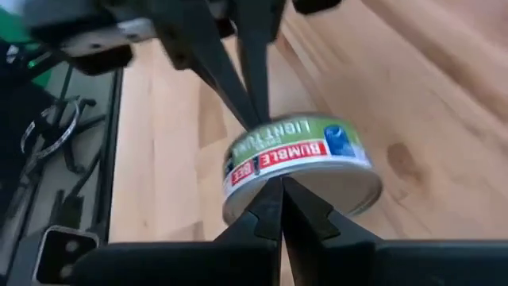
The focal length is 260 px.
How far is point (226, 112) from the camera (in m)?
0.260
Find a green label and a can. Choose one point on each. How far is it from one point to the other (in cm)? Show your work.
Green label: at (300, 128), depth ≈ 11.8 cm
Can: at (305, 147), depth ≈ 11.1 cm
Gap in the image plane ≈ 0.9 cm
Depth gap = 11.8 − 11.1 = 0.7 cm
Total distance = √(gap in the image plane² + depth gap²) = √(0.9² + 0.7²) = 1.1 cm
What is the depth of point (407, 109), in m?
0.193
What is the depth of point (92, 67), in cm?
16.1
